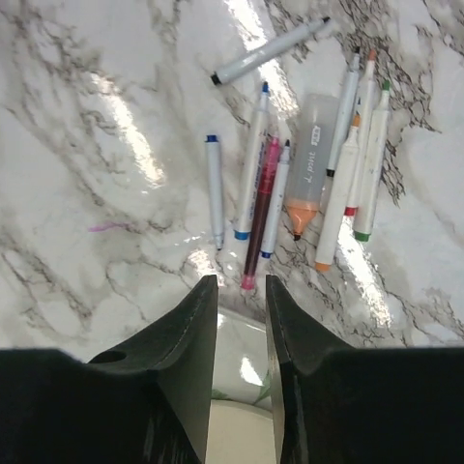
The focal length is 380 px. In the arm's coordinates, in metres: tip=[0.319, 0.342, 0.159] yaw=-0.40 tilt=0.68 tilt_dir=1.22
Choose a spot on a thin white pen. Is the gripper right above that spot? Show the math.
Thin white pen: pixel (270, 236)
Where the gripper would land: (255, 225)
Gap right in the picture ≈ 0.010 m
Gap up in the picture ≈ -0.009 m
Picture right, in the arm's axes = (cos(yaw), sin(yaw)) = (cos(-0.40), sin(-0.40)) = (0.921, -0.389)
Picture up, in the arm's axes = (-sin(yaw), cos(yaw)) = (0.389, 0.921)
Move = gap right × picture right + gap up × picture up = 0.010 × (0.921, -0.389) + (-0.009) × (0.389, 0.921) = (0.006, -0.012) m
Goal = tip + move = (0.319, 0.342) + (0.006, -0.012) = (0.325, 0.330) m
Distance to move = √(0.006² + (-0.012)²) = 0.013 m
Lined up (within 0.02 m)? 0.013 < 0.02, so yes
